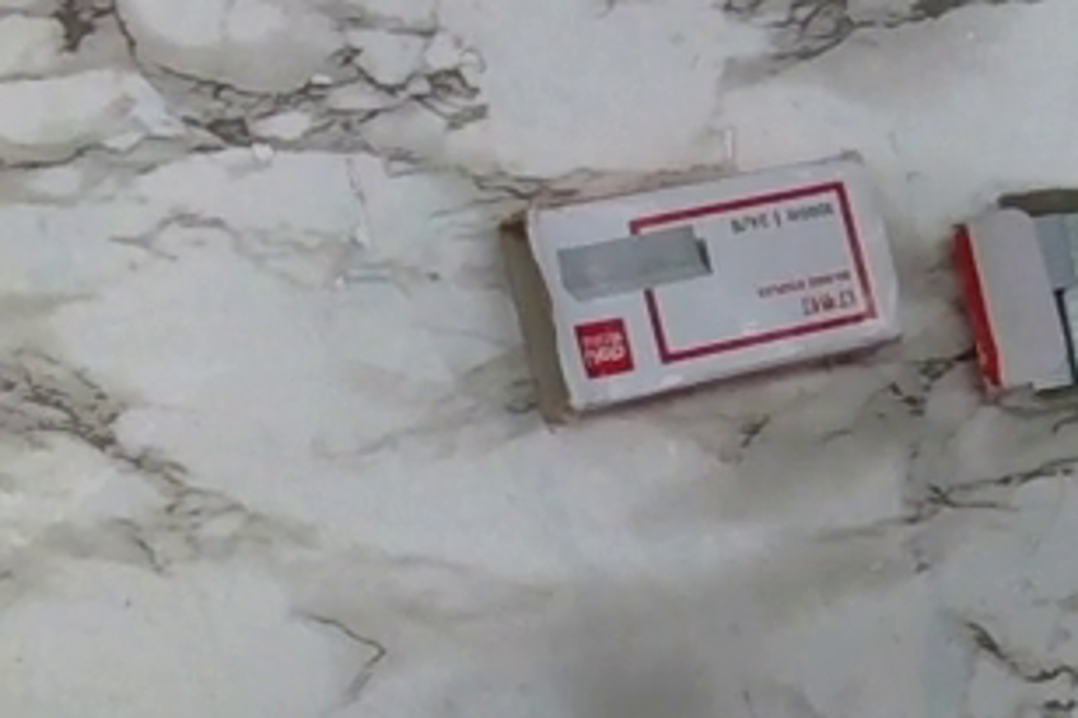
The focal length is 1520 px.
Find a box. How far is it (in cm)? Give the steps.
Location: (715, 278)
Edges: (522, 318), (883, 235)
Span in the image = sqrt((883 - 522)^2 + (318 - 235)^2) = 370 px
Real span: about 7.0 cm
Distance = focal length * real span / span in the image = 1520 * 7.0 / 370 = 28.8 cm
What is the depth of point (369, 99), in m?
0.282
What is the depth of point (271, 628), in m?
0.273
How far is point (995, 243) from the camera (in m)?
0.299
